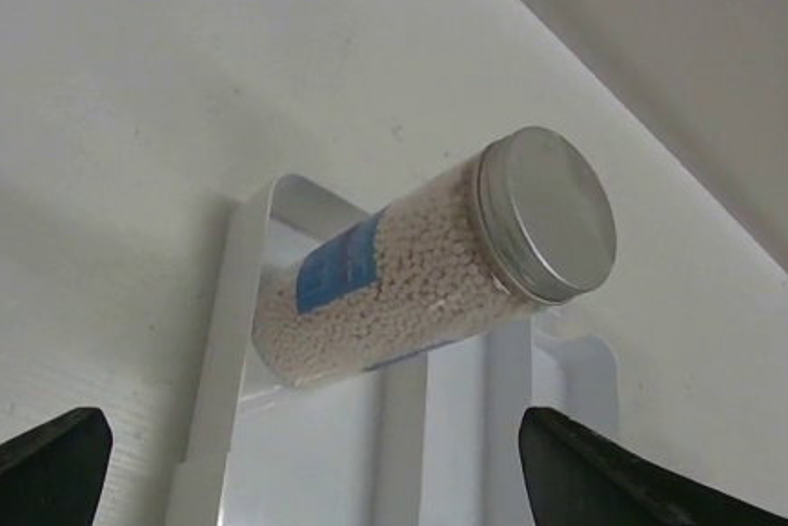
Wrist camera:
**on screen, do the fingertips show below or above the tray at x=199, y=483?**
above

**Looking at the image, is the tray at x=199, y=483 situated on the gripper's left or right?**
left

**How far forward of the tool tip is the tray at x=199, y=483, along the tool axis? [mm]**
47 mm

